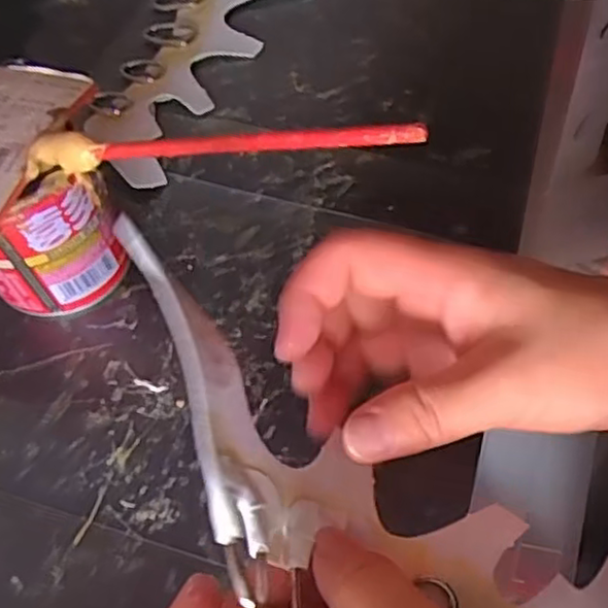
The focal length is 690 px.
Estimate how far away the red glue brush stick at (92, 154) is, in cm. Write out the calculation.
Endpoints: (28, 159), (425, 126)
Actual span ≈ 14.0 cm
Span in the image = sqrt((425 - 28)^2 + (159 - 126)^2) = 398 px
Distance from the camera = focal length * actual span / span in the image = 690 * 14.0 / 398 = 24.3 cm
